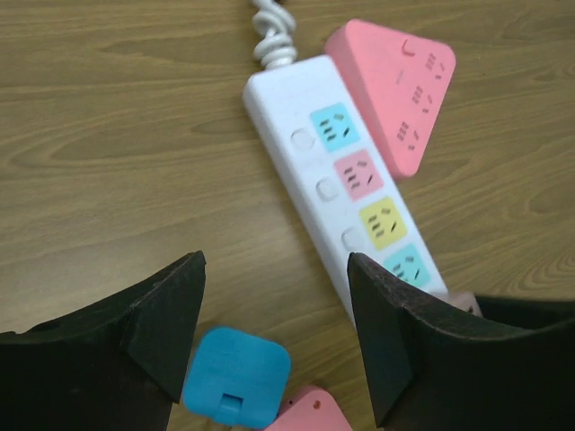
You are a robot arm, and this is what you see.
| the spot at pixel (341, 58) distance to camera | 11.6 inches |
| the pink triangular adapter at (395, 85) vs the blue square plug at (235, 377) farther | the pink triangular adapter |
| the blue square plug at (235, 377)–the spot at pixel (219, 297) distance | 2.2 inches |
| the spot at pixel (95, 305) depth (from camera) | 3.5 inches |
